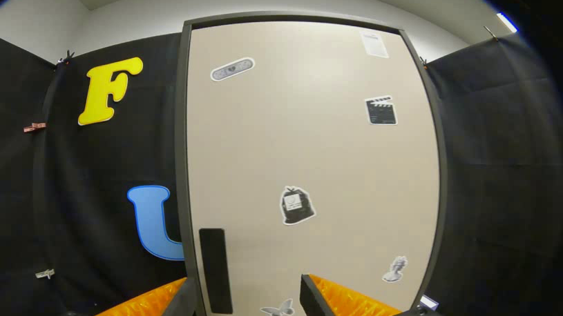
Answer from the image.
estimated 3D distance, the closed shoe cabinet door at [313, 154] to the dark handle at [215, 270]: 8.2 in.
the point at [212, 295] range from camera: 9.5 in.
the closed shoe cabinet door at [313, 154] distance from lens: 10.7 in.
the point at [228, 175] range from camera: 10.3 in.
estimated 3D distance, the point at [134, 239] to the point at [249, 303]: 24.7 in.
farther from lens, the point at [134, 239] or the dark handle at [215, 270]: The point at [134, 239].
distance between the point at [208, 277] and the point at [212, 295]: 1.4 in.
